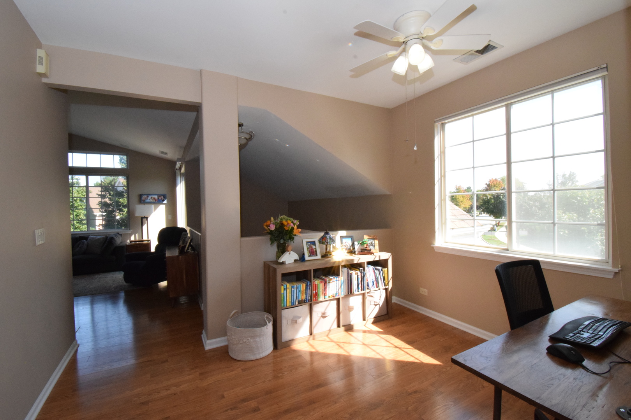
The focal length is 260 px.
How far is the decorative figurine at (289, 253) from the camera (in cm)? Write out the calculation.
Edge pixels: (290, 245), (279, 262)
True size ~ 21.6 cm
Size in pixels = sqrt((290 - 279)**2 + (262 - 245)**2) = 20 px
Depth = focal length * true size / size in pixels = 260 * 21.6 / 20 = 280.8 cm
